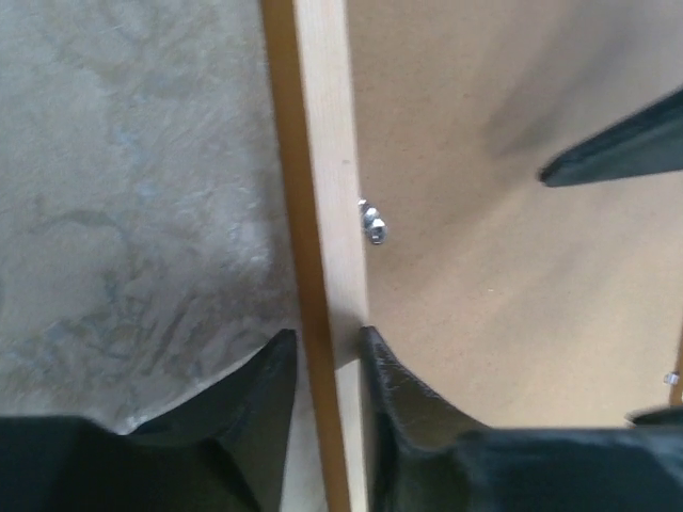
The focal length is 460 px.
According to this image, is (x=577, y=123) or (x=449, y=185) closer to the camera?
(x=449, y=185)

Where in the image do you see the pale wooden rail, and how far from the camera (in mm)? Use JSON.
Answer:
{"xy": [324, 160], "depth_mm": 137}

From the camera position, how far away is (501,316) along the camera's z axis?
21.7 cm

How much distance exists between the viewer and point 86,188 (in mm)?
115

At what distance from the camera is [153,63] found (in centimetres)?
11.6

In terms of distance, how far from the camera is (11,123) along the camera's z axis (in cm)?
10.3

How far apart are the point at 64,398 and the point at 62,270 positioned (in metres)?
0.035

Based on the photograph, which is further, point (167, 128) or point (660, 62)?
point (660, 62)

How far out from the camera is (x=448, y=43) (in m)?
0.161

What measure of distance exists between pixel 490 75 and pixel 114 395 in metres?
0.170

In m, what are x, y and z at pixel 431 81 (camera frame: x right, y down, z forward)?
(0.032, -0.062, 0.161)

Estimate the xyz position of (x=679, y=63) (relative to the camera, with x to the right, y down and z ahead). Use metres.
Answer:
(0.194, -0.110, 0.257)

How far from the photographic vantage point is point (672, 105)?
128mm

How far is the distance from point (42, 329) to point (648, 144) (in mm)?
179

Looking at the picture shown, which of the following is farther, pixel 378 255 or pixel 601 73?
pixel 601 73

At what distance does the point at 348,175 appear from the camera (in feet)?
0.467

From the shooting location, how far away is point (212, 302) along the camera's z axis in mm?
140
